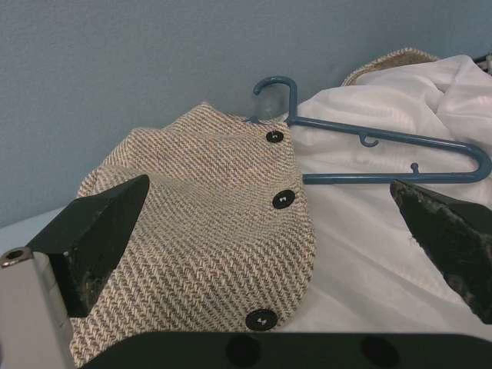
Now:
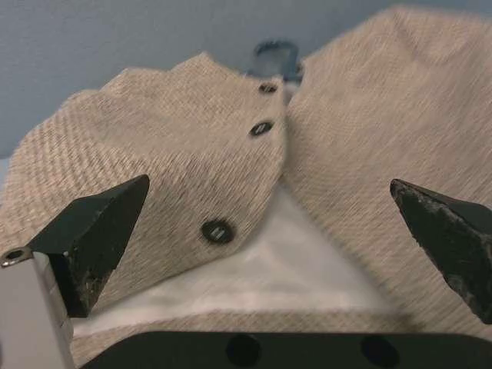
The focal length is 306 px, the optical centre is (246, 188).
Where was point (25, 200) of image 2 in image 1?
hidden
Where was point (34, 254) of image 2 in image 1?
on the gripper
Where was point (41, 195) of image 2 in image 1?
hidden
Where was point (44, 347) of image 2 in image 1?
on the gripper
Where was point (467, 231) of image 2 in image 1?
on the gripper
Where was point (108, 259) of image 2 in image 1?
on the gripper
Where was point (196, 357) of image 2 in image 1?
on the gripper
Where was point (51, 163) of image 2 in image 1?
hidden
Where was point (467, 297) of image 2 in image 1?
on the gripper
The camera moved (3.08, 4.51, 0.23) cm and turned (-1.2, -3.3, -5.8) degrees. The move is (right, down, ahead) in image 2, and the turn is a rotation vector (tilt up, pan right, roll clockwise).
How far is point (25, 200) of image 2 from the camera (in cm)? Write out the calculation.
Match in image 1: hidden, so can't triangulate
Depth by eye: about 15.6 cm
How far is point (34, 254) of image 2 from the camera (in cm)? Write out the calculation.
Match in image 1: it moves with the camera, so can't triangulate
Depth by eye: about 7.4 cm
